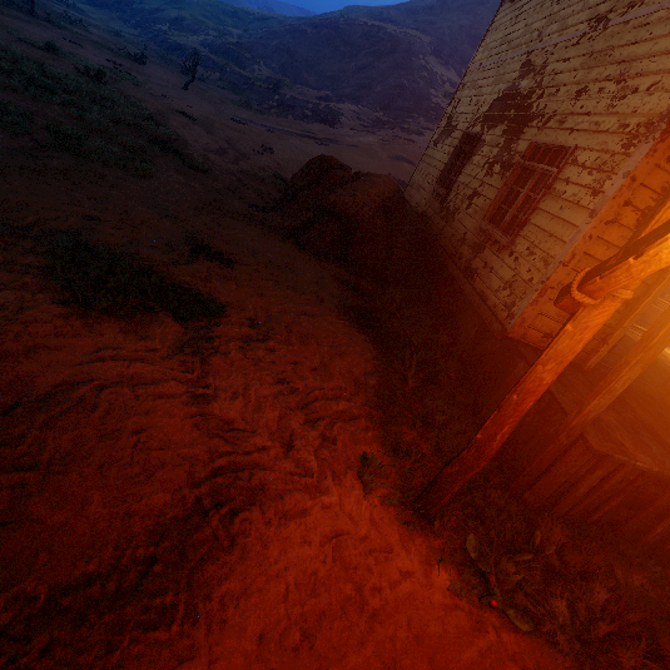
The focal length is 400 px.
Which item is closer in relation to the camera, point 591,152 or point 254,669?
point 254,669

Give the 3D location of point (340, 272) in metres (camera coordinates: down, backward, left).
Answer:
(-1.20, -7.64, -0.09)

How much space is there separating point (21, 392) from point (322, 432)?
7.63 feet

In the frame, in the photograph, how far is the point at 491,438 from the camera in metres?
2.93

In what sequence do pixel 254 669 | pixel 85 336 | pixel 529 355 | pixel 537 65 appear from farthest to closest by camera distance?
pixel 537 65 → pixel 529 355 → pixel 85 336 → pixel 254 669

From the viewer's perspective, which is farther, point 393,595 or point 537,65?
point 537,65

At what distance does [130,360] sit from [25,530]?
1566mm

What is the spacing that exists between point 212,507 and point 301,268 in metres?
4.85

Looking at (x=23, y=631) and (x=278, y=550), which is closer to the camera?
(x=23, y=631)

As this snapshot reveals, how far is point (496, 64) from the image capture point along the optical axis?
979cm

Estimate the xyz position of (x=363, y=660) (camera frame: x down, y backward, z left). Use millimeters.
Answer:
(1847, -2300, -161)

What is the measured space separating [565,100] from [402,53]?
3496 centimetres

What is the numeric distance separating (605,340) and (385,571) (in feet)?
14.1

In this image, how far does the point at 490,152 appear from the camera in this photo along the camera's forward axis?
8.10m

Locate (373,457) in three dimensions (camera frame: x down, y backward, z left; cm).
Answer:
(113, -372, -36)

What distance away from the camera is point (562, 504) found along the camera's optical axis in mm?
4049

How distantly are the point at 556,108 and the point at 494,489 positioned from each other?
5836 millimetres

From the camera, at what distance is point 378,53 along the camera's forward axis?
3446 centimetres

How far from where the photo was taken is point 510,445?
4.45m

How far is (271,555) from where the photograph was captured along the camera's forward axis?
2.56m

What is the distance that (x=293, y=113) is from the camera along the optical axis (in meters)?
27.3

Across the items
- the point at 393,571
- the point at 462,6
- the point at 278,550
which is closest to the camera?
the point at 278,550

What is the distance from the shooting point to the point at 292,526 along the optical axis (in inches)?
109
